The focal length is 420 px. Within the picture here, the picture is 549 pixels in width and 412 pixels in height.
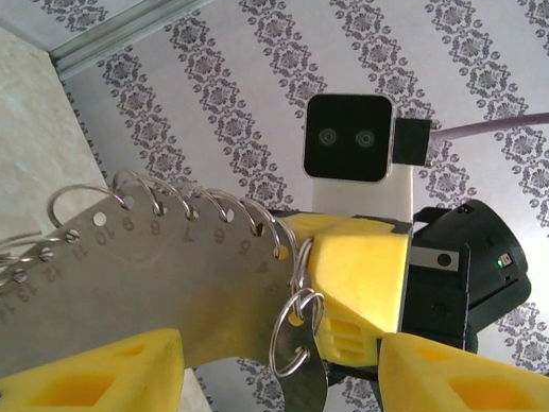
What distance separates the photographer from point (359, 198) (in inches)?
8.06

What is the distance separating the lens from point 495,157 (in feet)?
2.173

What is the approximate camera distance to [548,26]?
0.656 metres

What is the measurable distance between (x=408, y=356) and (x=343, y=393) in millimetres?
661

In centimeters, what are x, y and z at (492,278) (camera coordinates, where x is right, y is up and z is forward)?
(12.8, -4.3, 24.4)

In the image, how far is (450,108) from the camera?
2.196ft

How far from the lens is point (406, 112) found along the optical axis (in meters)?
0.677

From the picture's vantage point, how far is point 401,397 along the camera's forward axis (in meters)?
0.080

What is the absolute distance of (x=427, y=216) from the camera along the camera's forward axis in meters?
0.304

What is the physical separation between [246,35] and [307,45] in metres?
0.105

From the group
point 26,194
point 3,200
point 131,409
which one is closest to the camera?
point 131,409

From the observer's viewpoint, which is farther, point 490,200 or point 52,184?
point 490,200

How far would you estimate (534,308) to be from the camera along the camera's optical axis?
65.4 centimetres

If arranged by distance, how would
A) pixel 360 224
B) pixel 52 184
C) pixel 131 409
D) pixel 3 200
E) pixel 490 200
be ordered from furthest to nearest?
1. pixel 490 200
2. pixel 52 184
3. pixel 3 200
4. pixel 360 224
5. pixel 131 409

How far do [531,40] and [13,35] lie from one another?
2.543 feet

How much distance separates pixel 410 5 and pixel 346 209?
23.90 inches

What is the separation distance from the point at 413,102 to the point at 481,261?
0.490m

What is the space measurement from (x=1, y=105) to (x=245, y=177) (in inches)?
14.02

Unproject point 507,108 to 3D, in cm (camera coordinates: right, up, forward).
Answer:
(37.4, 15.6, 66.0)

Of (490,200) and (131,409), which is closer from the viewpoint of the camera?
(131,409)

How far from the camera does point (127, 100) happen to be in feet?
2.364

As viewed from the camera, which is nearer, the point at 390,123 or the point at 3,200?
the point at 390,123

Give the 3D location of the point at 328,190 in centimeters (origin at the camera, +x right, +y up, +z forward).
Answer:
(2.7, 0.8, 21.0)
